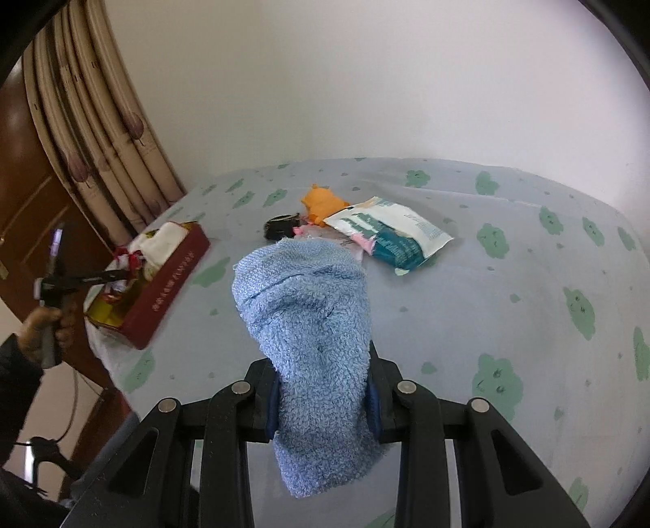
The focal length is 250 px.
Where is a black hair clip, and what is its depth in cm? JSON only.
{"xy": [280, 228], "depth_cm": 36.7}
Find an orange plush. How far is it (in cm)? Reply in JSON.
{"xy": [323, 201], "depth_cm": 35.2}
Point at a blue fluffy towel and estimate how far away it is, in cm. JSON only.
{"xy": [309, 309], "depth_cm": 9.0}
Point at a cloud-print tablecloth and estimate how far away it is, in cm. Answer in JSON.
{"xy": [508, 309], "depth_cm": 19.6}
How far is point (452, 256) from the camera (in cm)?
26.5
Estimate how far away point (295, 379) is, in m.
0.077
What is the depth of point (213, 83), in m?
0.503
